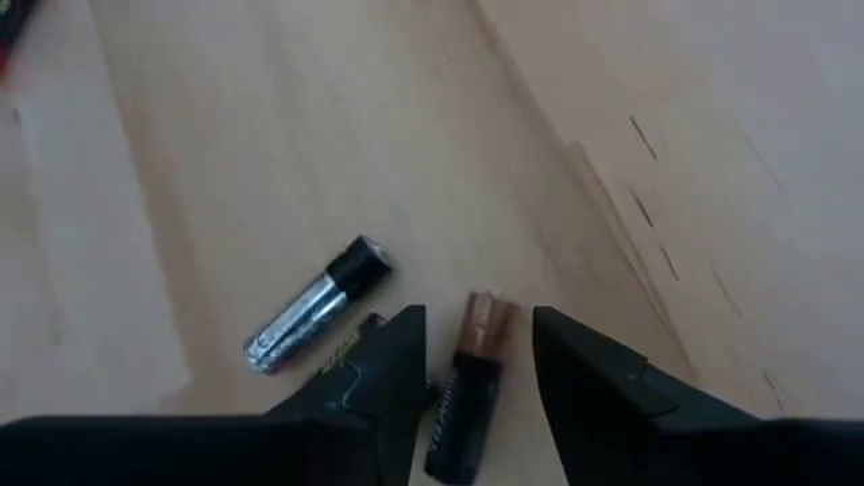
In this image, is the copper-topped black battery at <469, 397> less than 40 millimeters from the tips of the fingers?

Yes

